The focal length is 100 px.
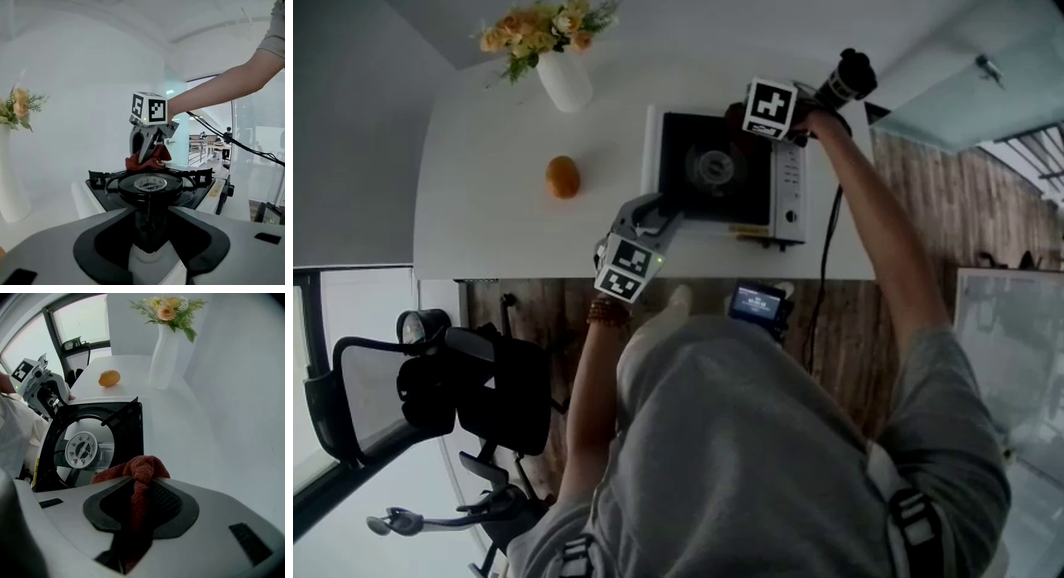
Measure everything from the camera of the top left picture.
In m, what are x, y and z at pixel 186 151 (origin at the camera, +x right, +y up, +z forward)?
(0.928, -0.168, 2.048)

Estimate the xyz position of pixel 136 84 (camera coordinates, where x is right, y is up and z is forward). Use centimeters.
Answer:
(-8.5, 70.1, 119.0)

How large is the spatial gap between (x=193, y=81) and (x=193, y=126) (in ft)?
7.997

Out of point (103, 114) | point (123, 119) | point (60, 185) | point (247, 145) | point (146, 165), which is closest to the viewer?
point (146, 165)

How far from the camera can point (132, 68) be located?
1147 millimetres

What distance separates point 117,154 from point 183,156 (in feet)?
4.595

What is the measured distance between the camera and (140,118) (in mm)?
251

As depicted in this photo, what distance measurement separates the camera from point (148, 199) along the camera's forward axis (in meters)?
0.134

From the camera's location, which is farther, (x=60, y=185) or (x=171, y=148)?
(x=171, y=148)

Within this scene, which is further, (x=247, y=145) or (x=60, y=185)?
(x=247, y=145)

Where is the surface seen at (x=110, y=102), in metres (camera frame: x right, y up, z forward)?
(-0.310, 0.402, 1.000)

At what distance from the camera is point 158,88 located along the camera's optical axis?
4.763ft

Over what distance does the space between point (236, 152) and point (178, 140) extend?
1027mm

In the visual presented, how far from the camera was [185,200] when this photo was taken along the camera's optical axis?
131 mm

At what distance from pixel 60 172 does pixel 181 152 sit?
71.78 inches

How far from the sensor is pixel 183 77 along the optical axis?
77.04 inches

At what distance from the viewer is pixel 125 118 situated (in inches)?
44.04

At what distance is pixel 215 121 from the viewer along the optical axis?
364.6cm

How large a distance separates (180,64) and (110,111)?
76.64 inches

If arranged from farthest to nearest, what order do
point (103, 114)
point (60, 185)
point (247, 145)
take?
1. point (247, 145)
2. point (103, 114)
3. point (60, 185)

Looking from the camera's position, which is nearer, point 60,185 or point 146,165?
point 146,165

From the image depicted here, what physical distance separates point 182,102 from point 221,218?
0.888ft

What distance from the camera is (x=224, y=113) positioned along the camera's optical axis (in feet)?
10.320
